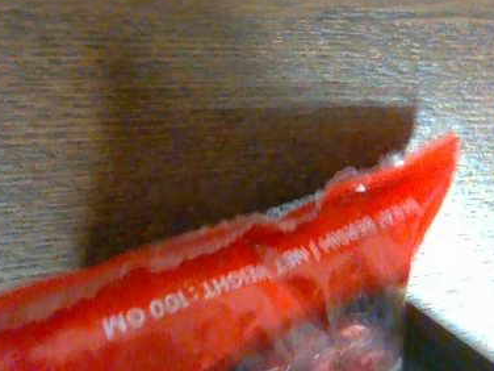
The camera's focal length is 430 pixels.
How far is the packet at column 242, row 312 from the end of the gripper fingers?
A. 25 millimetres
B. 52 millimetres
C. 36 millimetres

A

